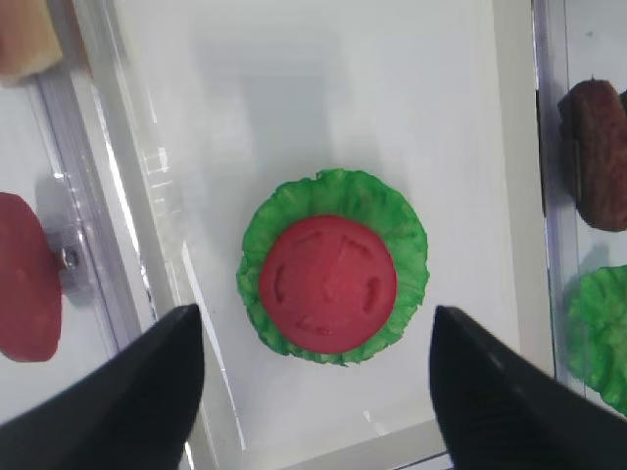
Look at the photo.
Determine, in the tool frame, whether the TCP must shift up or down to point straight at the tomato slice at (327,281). Down.
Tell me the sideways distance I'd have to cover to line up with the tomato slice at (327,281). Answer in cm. 0.8 cm right.
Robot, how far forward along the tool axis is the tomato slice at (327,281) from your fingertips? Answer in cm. ~14.7 cm.
